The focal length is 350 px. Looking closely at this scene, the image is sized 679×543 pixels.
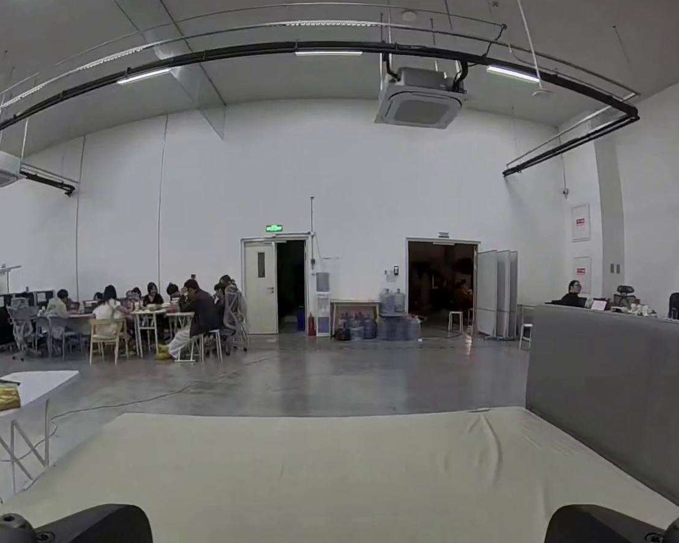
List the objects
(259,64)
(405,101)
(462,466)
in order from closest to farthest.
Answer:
1. (462,466)
2. (405,101)
3. (259,64)

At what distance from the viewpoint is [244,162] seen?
6977 mm

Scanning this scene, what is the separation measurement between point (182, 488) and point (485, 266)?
6898mm

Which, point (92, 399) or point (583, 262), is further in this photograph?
point (583, 262)

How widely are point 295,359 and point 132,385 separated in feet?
7.537

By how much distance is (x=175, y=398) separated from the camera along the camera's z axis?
10.000ft

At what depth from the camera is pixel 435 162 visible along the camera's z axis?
716.3 cm

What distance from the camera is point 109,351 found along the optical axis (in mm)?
4813

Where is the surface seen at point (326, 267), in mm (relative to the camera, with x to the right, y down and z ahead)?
(-269, -92, 6997)

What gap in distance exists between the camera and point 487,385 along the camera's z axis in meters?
3.483

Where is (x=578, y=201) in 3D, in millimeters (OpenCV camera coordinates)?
(5392, -1844, 6696)

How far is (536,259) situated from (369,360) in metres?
4.996

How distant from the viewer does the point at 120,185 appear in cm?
676.9

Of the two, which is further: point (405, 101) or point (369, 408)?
point (405, 101)

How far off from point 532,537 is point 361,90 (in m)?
7.600

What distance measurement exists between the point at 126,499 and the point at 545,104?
342.34 inches

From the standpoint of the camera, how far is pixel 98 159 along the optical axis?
6758mm

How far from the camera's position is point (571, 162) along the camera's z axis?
22.534 feet

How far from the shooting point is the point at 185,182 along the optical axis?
270.93 inches

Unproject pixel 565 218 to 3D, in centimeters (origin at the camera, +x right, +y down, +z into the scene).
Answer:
(539.6, -150.3, 723.6)

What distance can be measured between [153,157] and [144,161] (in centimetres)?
23.6

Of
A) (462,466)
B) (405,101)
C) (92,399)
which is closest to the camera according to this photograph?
(462,466)

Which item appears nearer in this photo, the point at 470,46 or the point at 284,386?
the point at 284,386
